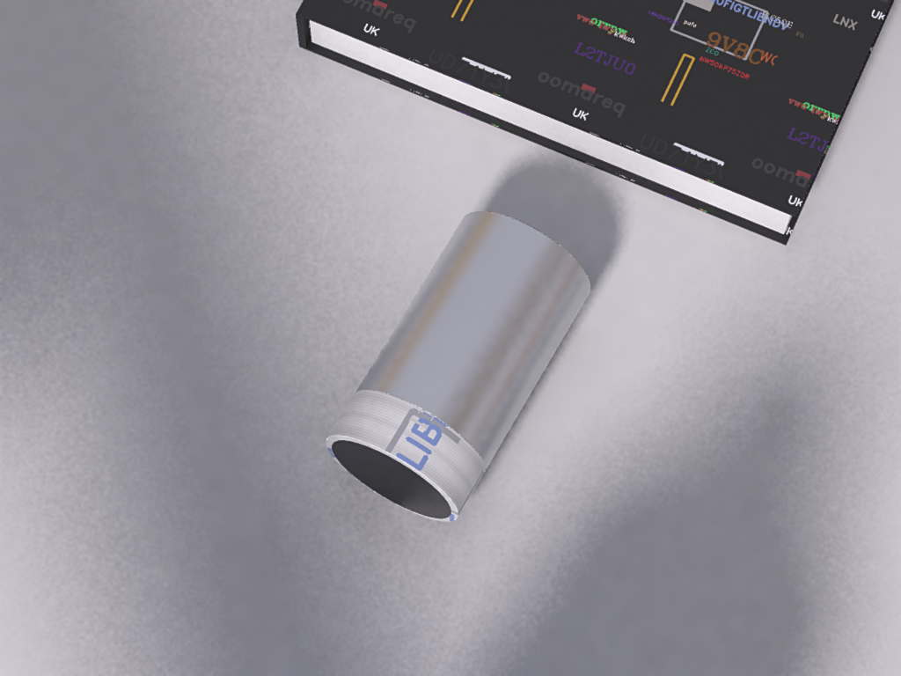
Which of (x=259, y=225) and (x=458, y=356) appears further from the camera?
(x=259, y=225)

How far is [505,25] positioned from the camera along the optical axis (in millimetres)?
534

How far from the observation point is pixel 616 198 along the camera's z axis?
1.758 feet

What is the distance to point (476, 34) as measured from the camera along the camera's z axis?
53.3cm

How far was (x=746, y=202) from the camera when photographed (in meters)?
0.526

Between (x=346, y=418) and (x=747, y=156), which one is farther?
(x=747, y=156)

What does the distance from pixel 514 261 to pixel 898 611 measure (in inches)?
4.47

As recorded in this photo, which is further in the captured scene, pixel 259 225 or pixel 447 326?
pixel 259 225

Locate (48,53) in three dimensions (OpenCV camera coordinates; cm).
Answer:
(-9.7, -6.9, 55.0)

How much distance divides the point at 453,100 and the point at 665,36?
0.053 meters

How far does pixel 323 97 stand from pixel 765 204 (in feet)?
0.357

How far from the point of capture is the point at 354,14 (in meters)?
0.535

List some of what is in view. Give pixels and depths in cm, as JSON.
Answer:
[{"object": "battery", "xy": [459, 365], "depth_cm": 48.4}]

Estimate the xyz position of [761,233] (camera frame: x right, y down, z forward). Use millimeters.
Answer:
(72, -24, 531)

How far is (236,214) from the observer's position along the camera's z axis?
534mm

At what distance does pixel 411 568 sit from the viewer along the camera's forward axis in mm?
502

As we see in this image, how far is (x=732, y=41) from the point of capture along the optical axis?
1.749 feet
